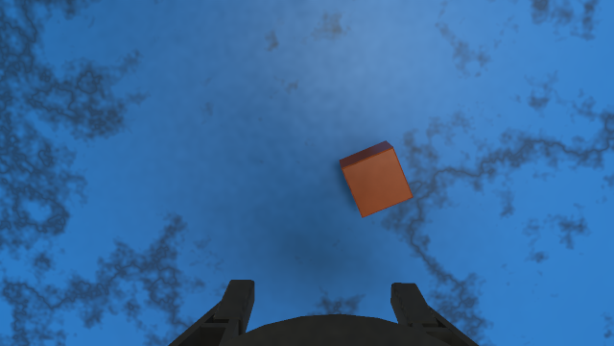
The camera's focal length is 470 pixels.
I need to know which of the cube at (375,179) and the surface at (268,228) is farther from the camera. The surface at (268,228)
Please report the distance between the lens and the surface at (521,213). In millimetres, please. Approx. 236 mm
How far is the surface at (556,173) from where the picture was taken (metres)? Approx. 0.231 m
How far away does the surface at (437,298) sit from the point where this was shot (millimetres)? Approx. 245 mm
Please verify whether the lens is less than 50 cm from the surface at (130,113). Yes
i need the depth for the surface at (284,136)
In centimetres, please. Approx. 23.2 cm
